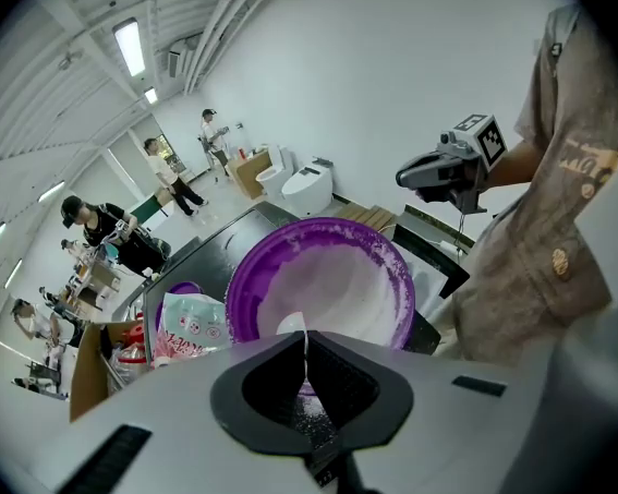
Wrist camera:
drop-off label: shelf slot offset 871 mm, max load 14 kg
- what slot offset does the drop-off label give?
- The label gives a slot offset of 871 mm.
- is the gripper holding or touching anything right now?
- It seems to be holding a thin white-tipped tool between its black jaws, over the powder.
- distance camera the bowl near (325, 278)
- 0.19 m
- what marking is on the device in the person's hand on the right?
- black and white square fiducial-style markers
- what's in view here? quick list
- purple bowl, plastic bag, cardboard box, toilets, people, ceiling lights
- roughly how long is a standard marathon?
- about 42.2 km
